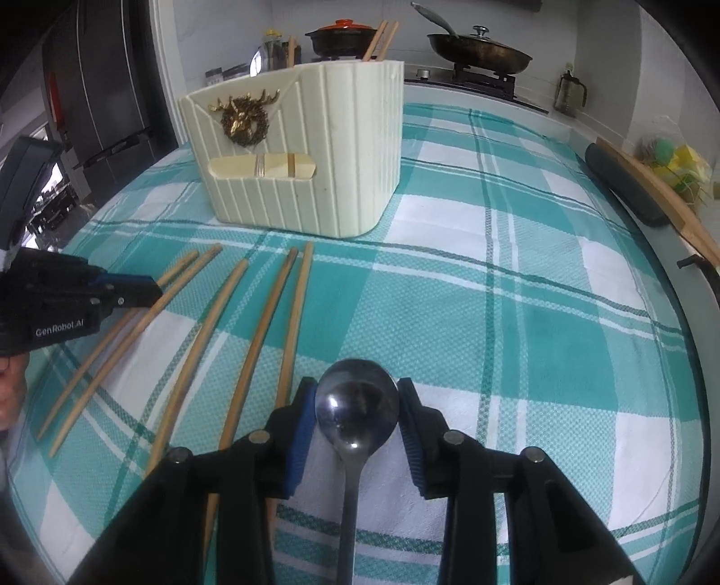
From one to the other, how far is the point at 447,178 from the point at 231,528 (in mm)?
312

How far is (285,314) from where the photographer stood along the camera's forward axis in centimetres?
16.0

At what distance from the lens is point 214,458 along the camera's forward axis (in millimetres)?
71

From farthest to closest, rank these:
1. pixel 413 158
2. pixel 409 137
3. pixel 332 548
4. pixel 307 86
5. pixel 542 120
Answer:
pixel 542 120 → pixel 409 137 → pixel 413 158 → pixel 307 86 → pixel 332 548

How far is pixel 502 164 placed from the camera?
293 mm

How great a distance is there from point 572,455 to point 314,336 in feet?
0.52

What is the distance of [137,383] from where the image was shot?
130 mm

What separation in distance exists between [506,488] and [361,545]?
0.215ft

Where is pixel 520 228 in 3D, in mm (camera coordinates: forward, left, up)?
(205, -146, 73)

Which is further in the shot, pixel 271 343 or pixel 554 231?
pixel 554 231

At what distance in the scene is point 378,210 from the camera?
0.20 m

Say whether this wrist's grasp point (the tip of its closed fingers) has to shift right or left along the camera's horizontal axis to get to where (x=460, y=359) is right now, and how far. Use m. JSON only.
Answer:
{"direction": "right", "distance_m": 0.055}

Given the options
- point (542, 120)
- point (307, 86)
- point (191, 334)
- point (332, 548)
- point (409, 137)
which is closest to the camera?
point (332, 548)

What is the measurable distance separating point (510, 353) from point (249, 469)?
140 millimetres

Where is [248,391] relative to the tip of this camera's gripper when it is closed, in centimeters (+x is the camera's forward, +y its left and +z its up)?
(0.2, 5.6, -0.5)

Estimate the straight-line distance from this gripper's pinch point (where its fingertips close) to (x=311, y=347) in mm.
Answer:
34

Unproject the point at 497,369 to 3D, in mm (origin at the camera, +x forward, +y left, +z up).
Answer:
(132, -76, -31)

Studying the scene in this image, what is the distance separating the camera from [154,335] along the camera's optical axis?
152mm

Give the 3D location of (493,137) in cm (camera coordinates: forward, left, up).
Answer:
(37.0, -24.2, 30.4)

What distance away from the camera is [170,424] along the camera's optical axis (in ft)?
0.38

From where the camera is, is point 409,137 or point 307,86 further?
point 409,137

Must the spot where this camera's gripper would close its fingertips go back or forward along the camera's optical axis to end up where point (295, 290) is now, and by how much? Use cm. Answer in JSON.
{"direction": "forward", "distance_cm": 4.0}

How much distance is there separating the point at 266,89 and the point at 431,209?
16.2cm

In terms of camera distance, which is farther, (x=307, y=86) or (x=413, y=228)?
(x=413, y=228)

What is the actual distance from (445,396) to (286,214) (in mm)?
163

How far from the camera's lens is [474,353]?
139mm

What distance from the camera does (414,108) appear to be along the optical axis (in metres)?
0.46
